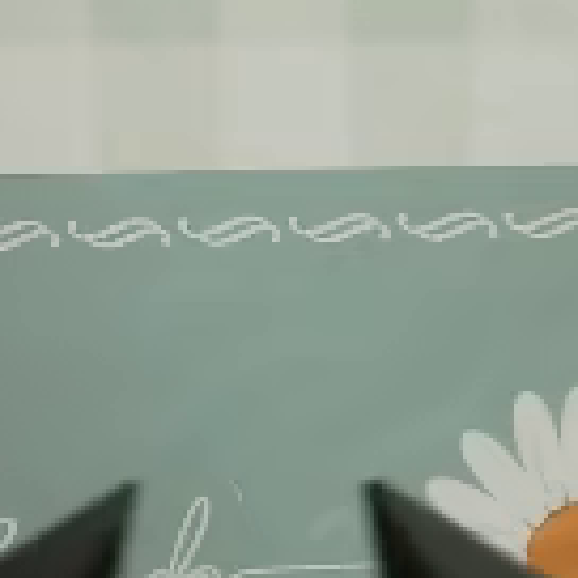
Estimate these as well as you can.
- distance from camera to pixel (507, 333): 327mm.
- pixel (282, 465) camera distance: 325mm.
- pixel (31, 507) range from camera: 317mm.
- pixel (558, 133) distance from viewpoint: 322mm.
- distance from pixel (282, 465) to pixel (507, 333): 87mm.
